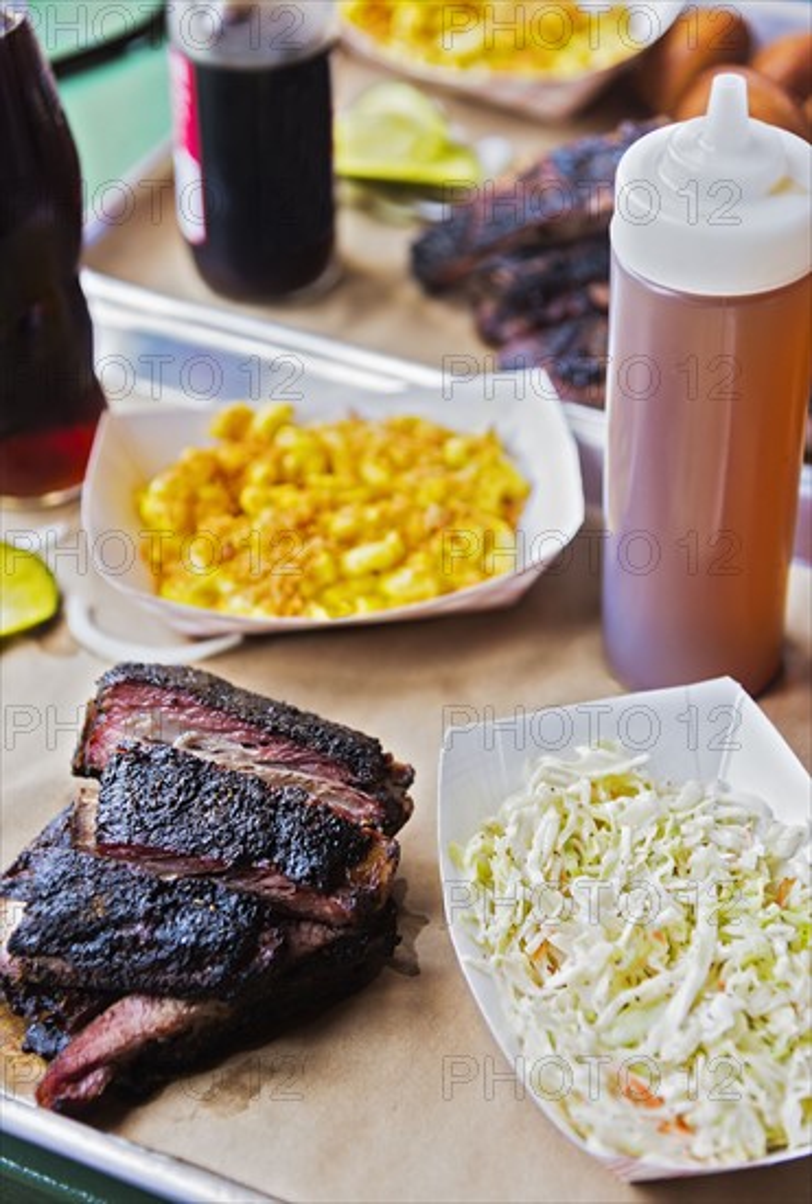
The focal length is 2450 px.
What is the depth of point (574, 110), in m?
0.974
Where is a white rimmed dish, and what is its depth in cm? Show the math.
Location: (454, 408)
Endpoints: (82, 513), (576, 469)
Size in the image = sqrt((576 - 82)**2 + (513 - 469)**2) = 496 px
True size ~ 16.1 cm
Depth = focal length * true size / size in the image = 2450 * 16.1 / 496 = 79.5 cm
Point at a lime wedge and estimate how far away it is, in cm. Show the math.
Location: (401, 141)
Endpoints: (335, 121), (480, 165)
Size in the image = sqrt((480 - 335)**2 + (165 - 121)**2) = 152 px
True size ~ 5.8 cm
Depth = focal length * true size / size in the image = 2450 * 5.8 / 152 = 93.5 cm
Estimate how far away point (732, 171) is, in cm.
64.7
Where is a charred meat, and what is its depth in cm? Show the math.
Location: (237, 725)
Endpoints: (97, 695), (412, 778)
Size in the image = sqrt((412 - 97)**2 + (778 - 695)**2) = 326 px
True size ~ 9.2 cm
Depth = focal length * true size / size in the image = 2450 * 9.2 / 326 = 69.1 cm
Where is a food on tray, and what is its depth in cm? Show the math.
Location: (327, 515)
Endpoints: (147, 528), (524, 498)
Size in the image = sqrt((524 - 147)**2 + (528 - 498)**2) = 378 px
True size ~ 11.9 cm
Depth = focal length * true size / size in the image = 2450 * 11.9 / 378 = 77.1 cm
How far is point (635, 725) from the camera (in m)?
0.696
